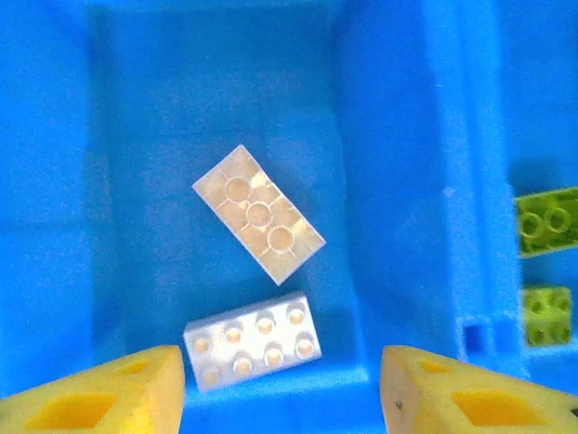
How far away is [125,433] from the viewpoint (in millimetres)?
61

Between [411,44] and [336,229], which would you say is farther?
[336,229]

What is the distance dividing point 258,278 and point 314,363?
5.5 cm

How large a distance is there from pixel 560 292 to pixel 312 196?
14.4 cm

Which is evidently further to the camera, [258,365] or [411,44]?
[258,365]

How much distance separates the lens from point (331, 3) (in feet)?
0.75

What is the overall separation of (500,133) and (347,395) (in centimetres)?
14.7

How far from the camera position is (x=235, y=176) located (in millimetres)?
207

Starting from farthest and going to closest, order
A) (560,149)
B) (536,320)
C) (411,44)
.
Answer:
(560,149), (536,320), (411,44)

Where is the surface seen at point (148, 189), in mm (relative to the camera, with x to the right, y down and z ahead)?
(-75, -14, 224)

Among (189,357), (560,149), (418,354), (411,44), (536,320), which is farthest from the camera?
(560,149)

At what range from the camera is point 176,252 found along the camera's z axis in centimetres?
22.6

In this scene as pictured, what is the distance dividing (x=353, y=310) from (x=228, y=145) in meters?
0.11

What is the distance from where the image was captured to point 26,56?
0.15 meters

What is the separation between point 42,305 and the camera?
0.14m

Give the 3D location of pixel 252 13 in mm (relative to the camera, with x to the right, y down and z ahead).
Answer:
(-20, -112, 229)

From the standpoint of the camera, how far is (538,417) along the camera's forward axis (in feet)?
0.21

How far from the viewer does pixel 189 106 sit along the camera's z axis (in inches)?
8.93

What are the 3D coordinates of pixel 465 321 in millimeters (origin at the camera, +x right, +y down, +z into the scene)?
(54, 32, 132)

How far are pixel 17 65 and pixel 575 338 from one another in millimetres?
306

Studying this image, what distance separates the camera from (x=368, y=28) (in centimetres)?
18.1

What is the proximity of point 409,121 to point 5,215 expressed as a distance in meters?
0.14
